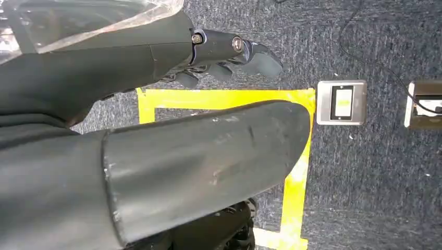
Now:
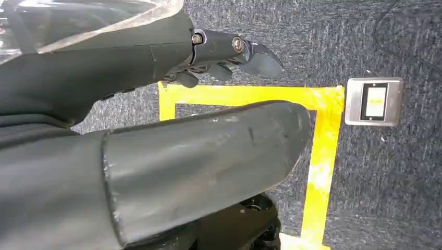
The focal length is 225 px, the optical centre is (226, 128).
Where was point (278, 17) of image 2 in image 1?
[251, 23]
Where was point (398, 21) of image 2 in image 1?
[361, 28]
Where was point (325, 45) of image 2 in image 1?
[296, 50]
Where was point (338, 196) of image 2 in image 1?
[313, 192]
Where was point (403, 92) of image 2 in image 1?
[367, 93]
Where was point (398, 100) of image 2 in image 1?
[363, 101]
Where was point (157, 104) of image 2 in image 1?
[136, 109]
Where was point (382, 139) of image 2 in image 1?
[351, 137]
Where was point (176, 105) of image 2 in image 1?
[156, 109]
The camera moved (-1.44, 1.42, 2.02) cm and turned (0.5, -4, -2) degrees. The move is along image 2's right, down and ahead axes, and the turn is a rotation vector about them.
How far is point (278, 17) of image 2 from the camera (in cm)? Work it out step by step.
Same point in image 1: (251, 23)
Lens distortion: small
Without the rotation = (251, 23) rotated by (-0.5, 4, 2) degrees = (271, 25)
Shift in y = 25 − 17 = 8 px, too small to triangulate
Depth ≈ 59.2 cm
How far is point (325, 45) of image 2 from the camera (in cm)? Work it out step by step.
Same point in image 1: (296, 50)
Lens distortion: small
Without the rotation = (296, 50) rotated by (-0.5, 4, 2) degrees = (316, 53)
Shift in x = 316 − 325 = -9 px, too small to triangulate
Depth ≈ 56.2 cm
